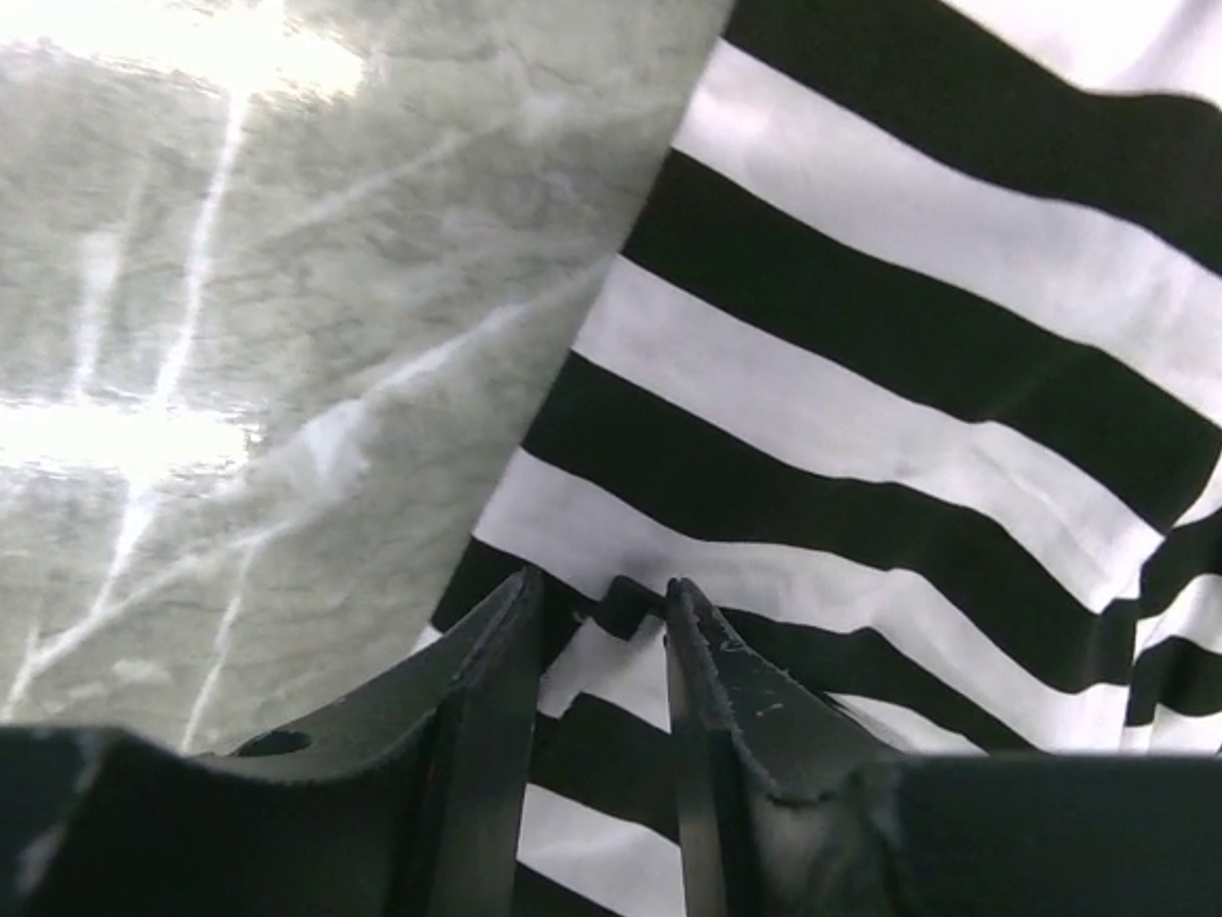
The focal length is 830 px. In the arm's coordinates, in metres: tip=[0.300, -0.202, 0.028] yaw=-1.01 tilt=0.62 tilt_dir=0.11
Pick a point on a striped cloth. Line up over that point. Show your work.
Striped cloth: at (936, 374)
Going straight down, the gripper lands at: (592, 576)
Offset right in the image ≈ 0.059 m
Offset up in the image ≈ 0.039 m
Image right, in the arm's axes = (cos(yaw), sin(yaw)) = (cos(-1.01), sin(-1.01)) = (0.532, -0.847)
Image up, in the arm's axes = (-sin(yaw), cos(yaw)) = (0.847, 0.532)
Move = offset right × image right + offset up × image up = 0.059 × (0.532, -0.847) + 0.039 × (0.847, 0.532) = (0.064, -0.029) m
Target = tip + move = (0.300, -0.202) + (0.064, -0.029) = (0.364, -0.231) m
Distance to move = √(0.064² + (-0.029)²) = 0.070 m
Lined up before the move (within 0.02 m)? 0.070 ≥ 0.02, so no
